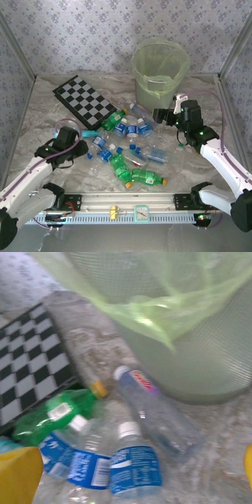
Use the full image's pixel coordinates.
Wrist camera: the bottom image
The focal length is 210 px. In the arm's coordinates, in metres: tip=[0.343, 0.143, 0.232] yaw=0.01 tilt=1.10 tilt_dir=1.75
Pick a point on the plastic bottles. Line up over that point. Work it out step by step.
Plastic bottles: at (156, 414)
Going straight down, the gripper lands at: (197, 500)
Offset right in the picture ≈ -0.033 m
Offset up in the picture ≈ 0.099 m
Picture right, in the arm's axes = (cos(yaw), sin(yaw)) = (cos(0.01), sin(0.01)) = (1.000, 0.010)
Picture up, in the arm's axes = (-sin(yaw), cos(yaw)) = (-0.010, 1.000)
Move = offset right · picture right + offset up · picture up = -0.033 · (1.000, 0.010) + 0.099 · (-0.010, 1.000) = (-0.034, 0.099) m
Target = tip + move = (0.343, 0.143) + (-0.034, 0.099) = (0.309, 0.242) m
Distance to move = √((-0.034)² + 0.099²) = 0.105 m
Lined up already (within 0.02 m)? 0.105 ≥ 0.02, so no
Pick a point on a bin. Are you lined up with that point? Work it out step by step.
Bin: at (235, 346)
Going straight down, the gripper lands at: (197, 500)
Offset right in the picture ≈ 0.068 m
Offset up in the picture ≈ 0.101 m
Picture right, in the arm's axes = (cos(yaw), sin(yaw)) = (cos(0.01), sin(0.01)) = (1.000, 0.010)
Picture up, in the arm's axes = (-sin(yaw), cos(yaw)) = (-0.010, 1.000)
Move = offset right · picture right + offset up · picture up = 0.068 · (1.000, 0.010) + 0.101 · (-0.010, 1.000) = (0.067, 0.102) m
Target = tip + move = (0.343, 0.143) + (0.067, 0.102) = (0.410, 0.245) m
Distance to move = √(0.067² + 0.102²) = 0.122 m
Lined up (within 0.02 m)? 0.122 ≥ 0.02, so no
